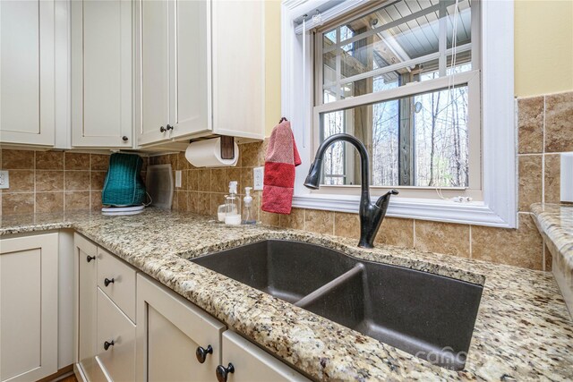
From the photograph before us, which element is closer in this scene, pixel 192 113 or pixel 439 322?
pixel 439 322

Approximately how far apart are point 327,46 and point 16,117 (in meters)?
1.72

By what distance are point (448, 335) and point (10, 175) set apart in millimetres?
2416

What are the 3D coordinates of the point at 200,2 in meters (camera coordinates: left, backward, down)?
(0.37, -1.14, -0.82)

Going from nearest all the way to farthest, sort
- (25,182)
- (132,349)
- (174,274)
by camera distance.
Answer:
1. (174,274)
2. (132,349)
3. (25,182)

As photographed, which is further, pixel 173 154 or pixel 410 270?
pixel 173 154

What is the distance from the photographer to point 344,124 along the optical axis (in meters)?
1.27

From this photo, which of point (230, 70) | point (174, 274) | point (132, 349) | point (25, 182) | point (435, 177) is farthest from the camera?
point (25, 182)

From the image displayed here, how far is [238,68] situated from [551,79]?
1.09m

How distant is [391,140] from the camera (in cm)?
112

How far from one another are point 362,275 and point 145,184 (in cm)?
202

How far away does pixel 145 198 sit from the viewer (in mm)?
2160

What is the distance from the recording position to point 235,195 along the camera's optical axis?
57.6 inches

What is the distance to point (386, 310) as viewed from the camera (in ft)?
2.54

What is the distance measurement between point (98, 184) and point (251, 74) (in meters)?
1.54

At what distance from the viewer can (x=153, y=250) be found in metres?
0.84

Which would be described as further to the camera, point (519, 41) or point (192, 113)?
point (192, 113)

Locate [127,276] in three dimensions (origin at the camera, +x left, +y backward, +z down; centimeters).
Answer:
(52, -86, 28)

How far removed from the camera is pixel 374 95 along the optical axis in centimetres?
109

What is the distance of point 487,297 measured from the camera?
1.74ft

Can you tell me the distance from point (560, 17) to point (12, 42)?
2.34 m

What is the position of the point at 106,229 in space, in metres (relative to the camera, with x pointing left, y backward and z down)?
(0.80, -1.17, 0.17)

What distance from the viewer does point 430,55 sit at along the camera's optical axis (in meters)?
0.99
